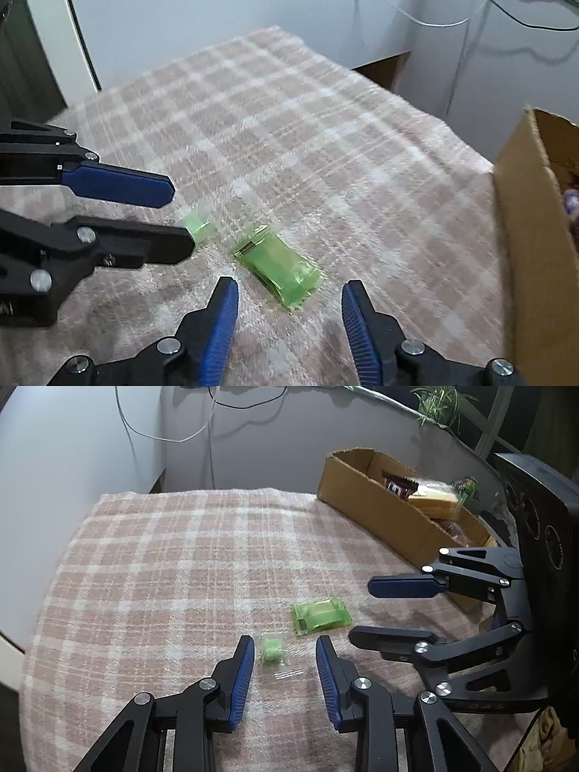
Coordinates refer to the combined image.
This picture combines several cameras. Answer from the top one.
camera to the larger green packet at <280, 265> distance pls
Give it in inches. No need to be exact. 6 in.
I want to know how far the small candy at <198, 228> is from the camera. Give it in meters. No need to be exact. 0.17 m.
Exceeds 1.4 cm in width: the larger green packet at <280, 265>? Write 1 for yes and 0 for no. 1
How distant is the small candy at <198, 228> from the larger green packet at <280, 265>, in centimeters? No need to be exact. 5 cm.
